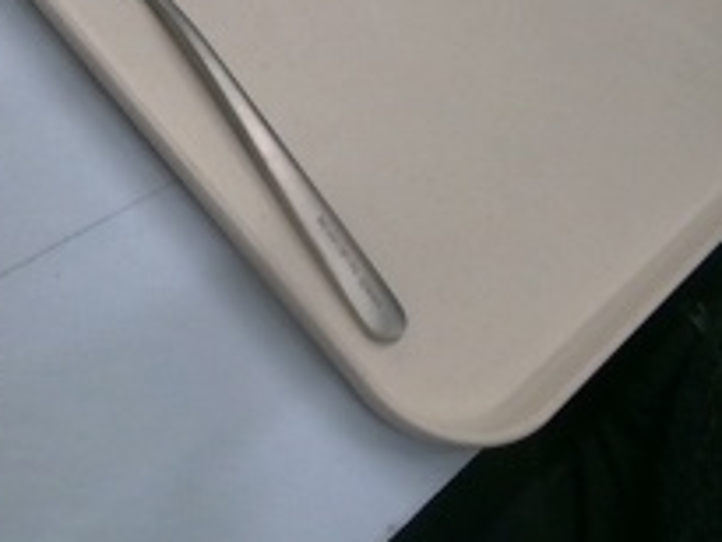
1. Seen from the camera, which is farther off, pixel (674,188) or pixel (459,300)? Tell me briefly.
That would be pixel (674,188).
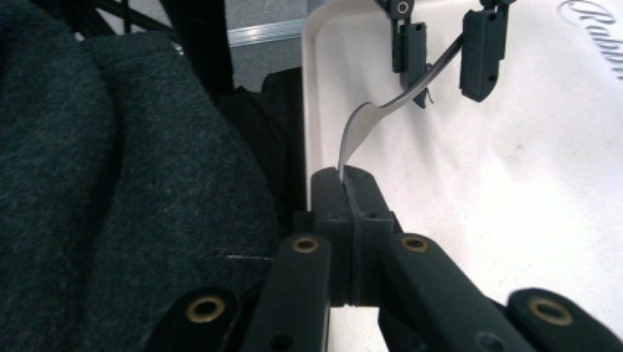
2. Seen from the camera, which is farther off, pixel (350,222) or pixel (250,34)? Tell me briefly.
That would be pixel (250,34).
